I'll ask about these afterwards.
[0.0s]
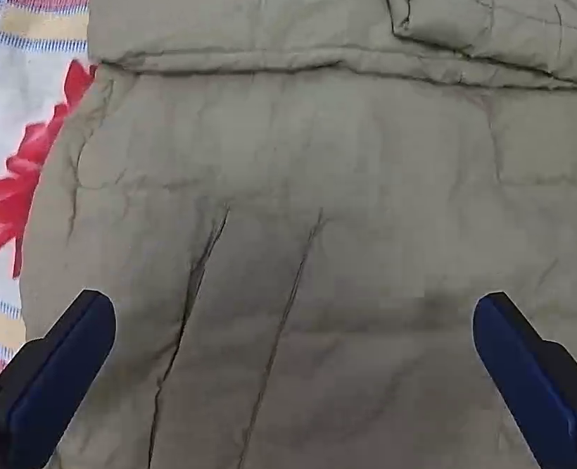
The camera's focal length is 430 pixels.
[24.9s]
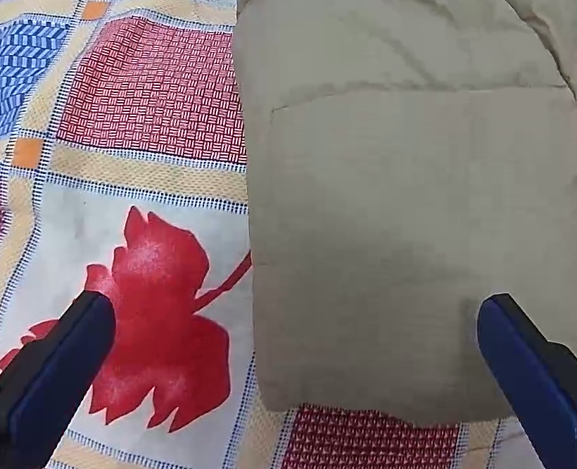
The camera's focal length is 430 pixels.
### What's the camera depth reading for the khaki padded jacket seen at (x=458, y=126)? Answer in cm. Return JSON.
{"result_cm": 14.8}

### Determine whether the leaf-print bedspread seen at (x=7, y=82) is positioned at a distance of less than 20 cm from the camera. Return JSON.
{"result": false}

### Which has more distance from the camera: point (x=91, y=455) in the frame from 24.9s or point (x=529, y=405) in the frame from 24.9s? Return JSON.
{"result": "point (x=91, y=455) in the frame from 24.9s"}

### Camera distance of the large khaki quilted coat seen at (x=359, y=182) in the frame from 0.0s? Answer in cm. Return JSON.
{"result_cm": 17.7}

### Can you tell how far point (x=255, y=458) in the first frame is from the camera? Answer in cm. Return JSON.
{"result_cm": 15.8}

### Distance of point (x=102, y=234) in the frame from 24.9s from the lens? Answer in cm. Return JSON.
{"result_cm": 24.1}

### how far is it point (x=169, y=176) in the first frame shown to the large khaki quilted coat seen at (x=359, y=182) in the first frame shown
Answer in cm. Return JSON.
{"result_cm": 7.9}

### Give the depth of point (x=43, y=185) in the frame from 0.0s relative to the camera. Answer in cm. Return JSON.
{"result_cm": 16.9}

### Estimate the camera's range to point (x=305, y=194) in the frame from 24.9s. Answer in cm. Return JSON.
{"result_cm": 16.0}

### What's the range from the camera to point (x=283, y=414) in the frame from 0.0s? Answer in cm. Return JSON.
{"result_cm": 16.1}

